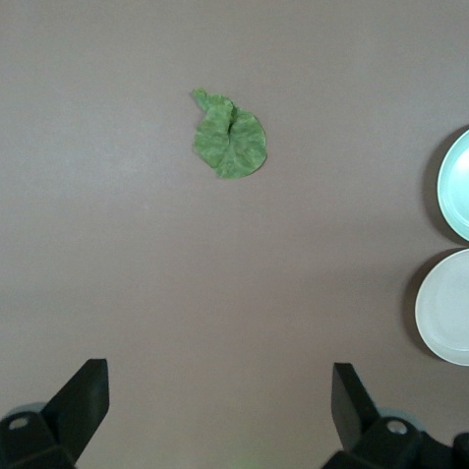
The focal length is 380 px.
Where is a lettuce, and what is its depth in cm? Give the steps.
Pixel: (229, 138)
Opposite edges: (229, 100), (231, 178)
Apparent size = sqrt((231 - 229)**2 + (178 - 100)**2) = 78 px
True size ~ 11.8 cm
Distance = focal length * true size / apparent size = 380 * 11.8 / 78 = 57.5 cm
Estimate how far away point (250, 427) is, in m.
0.667
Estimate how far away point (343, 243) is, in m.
0.619
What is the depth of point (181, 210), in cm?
61.4
